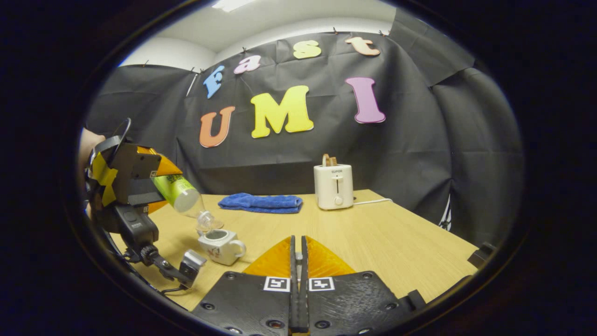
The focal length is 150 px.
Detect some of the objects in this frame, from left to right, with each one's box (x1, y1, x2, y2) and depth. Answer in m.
1. white mug: [198, 229, 246, 266], 0.181 m
2. orange letter U: [199, 106, 235, 147], 0.880 m
3. blue towel: [218, 193, 302, 214], 0.507 m
4. yellow letter M: [250, 85, 314, 138], 0.739 m
5. white toaster: [314, 164, 354, 210], 0.478 m

